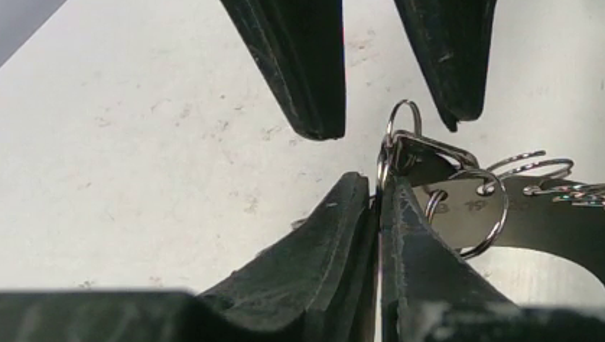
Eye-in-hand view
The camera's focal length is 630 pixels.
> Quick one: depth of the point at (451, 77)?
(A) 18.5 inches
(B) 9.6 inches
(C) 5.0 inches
(C) 5.0 inches
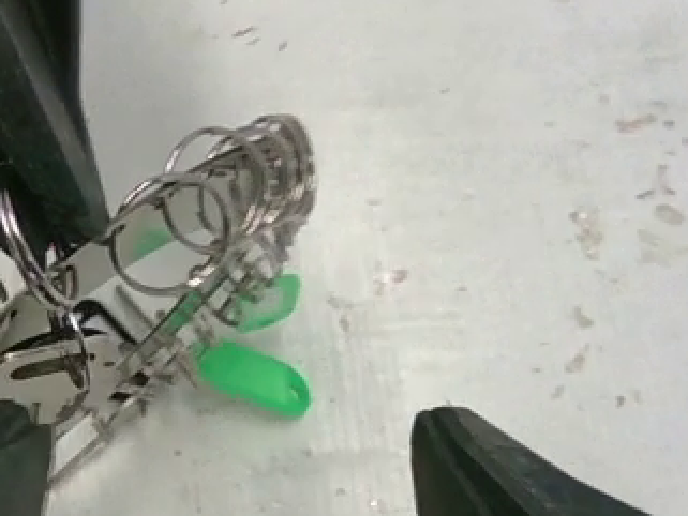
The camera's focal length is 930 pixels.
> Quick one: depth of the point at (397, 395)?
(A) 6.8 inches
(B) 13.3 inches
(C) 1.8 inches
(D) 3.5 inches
(B) 13.3 inches
